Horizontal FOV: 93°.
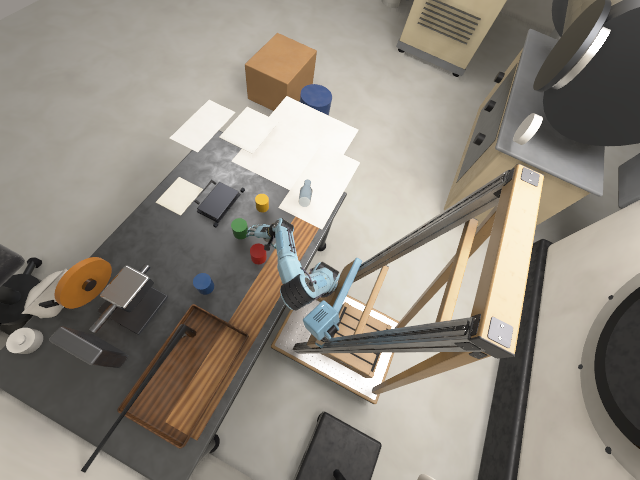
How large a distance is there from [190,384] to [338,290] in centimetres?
77.3

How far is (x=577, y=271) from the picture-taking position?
6.582 ft

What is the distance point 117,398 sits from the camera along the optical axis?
4.069 feet

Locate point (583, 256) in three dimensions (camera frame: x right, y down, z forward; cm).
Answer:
(175.6, 11.0, 202.0)

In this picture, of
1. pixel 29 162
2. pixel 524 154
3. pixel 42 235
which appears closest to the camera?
pixel 524 154

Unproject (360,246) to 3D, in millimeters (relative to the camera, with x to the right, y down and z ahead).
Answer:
(340, 55, 2541)

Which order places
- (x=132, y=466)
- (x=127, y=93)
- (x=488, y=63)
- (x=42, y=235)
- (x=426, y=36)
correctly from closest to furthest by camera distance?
(x=132, y=466) → (x=42, y=235) → (x=127, y=93) → (x=426, y=36) → (x=488, y=63)

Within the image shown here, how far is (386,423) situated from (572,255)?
173.0cm

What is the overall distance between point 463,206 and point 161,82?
3276 millimetres

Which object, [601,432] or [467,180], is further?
[467,180]

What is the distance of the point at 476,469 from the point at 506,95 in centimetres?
282.9

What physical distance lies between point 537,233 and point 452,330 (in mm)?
2875

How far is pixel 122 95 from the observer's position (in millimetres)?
2883

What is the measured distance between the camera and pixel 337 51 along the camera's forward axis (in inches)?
142.56

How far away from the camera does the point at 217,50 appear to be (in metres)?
3.337

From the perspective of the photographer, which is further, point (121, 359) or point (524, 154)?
point (524, 154)

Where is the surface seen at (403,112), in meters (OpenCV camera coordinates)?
(0.916, -1.398, 3.322)

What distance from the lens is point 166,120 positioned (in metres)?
2.827

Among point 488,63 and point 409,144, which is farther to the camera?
point 488,63

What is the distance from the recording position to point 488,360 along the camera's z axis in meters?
2.278

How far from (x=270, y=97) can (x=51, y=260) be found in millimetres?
2228

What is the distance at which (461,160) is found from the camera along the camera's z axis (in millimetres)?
2995

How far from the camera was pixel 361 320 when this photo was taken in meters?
1.290
